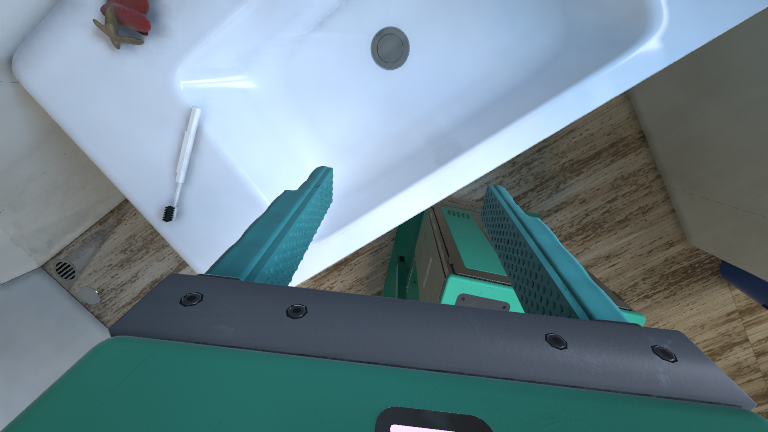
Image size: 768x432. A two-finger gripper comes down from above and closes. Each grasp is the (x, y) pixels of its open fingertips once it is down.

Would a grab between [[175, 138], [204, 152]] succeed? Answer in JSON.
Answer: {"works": true}

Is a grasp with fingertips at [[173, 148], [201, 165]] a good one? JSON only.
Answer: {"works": true}

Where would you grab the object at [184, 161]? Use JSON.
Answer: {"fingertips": [[173, 162], [195, 172]]}

